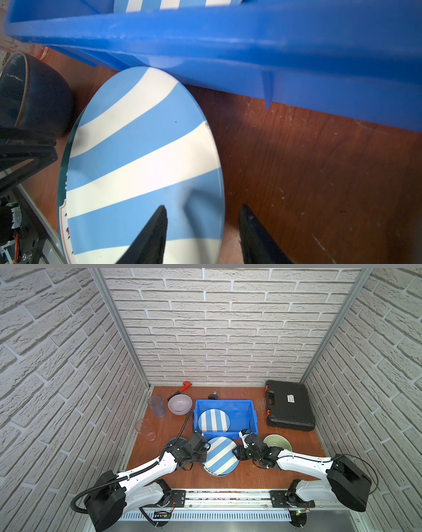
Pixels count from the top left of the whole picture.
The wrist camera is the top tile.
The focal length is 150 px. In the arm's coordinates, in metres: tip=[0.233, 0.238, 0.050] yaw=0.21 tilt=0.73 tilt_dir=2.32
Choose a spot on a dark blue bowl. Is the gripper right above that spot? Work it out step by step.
Dark blue bowl: pixel (38, 95)
Where the gripper would land: (204, 210)
Gap right in the picture ≈ -0.232 m
Gap up in the picture ≈ 0.106 m
Picture right, in the arm's axes = (cos(yaw), sin(yaw)) = (cos(0.21), sin(0.21)) = (0.978, 0.208)
Picture up, in the arm's axes = (-sin(yaw), cos(yaw)) = (-0.208, 0.978)
Move = gap right * picture right + gap up * picture up = -0.232 * (0.978, 0.208) + 0.106 * (-0.208, 0.978) = (-0.249, 0.055) m
Goal = tip + move = (0.233, 0.238) + (-0.249, 0.055) = (-0.016, 0.293) m
Length of the move = sqrt((-0.249)^2 + 0.055^2) = 0.255 m
Lined up (within 0.02 m)? 0.255 >= 0.02, so no
